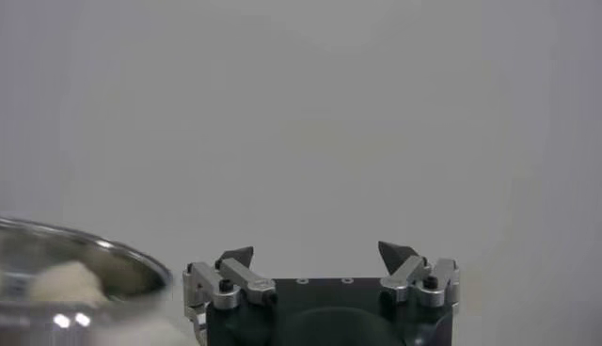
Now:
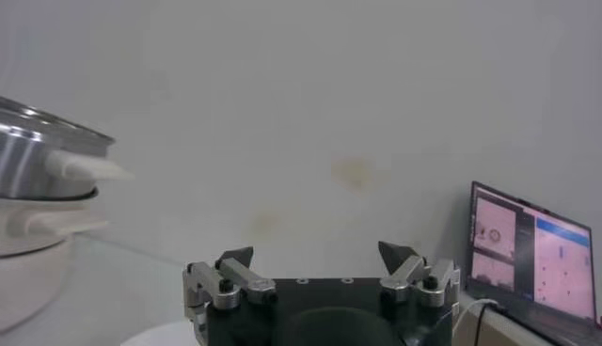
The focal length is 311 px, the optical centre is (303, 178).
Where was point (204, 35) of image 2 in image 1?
[277, 141]
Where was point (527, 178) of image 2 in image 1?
out of view
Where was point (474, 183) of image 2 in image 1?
out of view
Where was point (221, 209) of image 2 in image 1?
hidden
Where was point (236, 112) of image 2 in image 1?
[312, 217]
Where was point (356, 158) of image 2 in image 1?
[463, 263]
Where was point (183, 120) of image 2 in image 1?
[259, 229]
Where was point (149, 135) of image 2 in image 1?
[225, 247]
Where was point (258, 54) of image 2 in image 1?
[332, 152]
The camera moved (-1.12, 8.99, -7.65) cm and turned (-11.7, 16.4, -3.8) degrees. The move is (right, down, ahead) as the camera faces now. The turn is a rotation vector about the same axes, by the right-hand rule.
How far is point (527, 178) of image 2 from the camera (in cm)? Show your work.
Same point in image 1: out of view, so can't triangulate
Depth by eye: about 78.3 cm
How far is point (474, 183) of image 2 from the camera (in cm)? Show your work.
Same point in image 1: out of view, so can't triangulate
Depth by eye: about 72.6 cm
